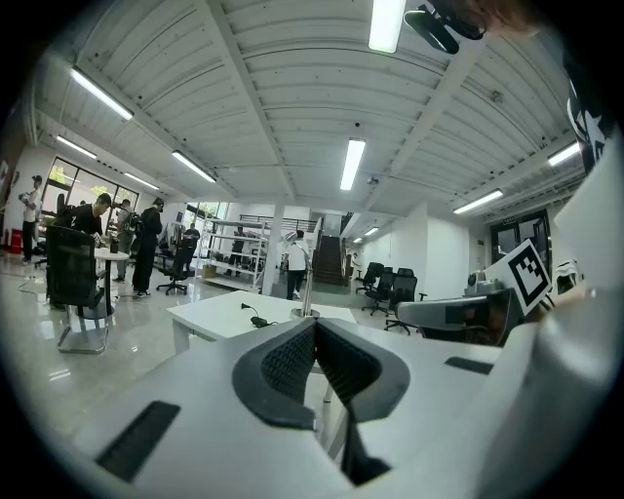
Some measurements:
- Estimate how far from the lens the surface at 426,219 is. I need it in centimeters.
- I'd say 286.3 centimeters.
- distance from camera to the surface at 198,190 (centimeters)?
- The surface at 198,190 sits about 377.8 centimeters away.
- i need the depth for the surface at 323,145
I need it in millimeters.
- Maybe 2096 millimeters.
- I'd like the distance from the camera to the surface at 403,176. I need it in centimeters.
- 243.6 centimeters or so.
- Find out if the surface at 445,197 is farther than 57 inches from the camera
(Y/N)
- Y
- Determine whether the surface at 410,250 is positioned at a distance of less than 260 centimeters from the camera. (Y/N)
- N
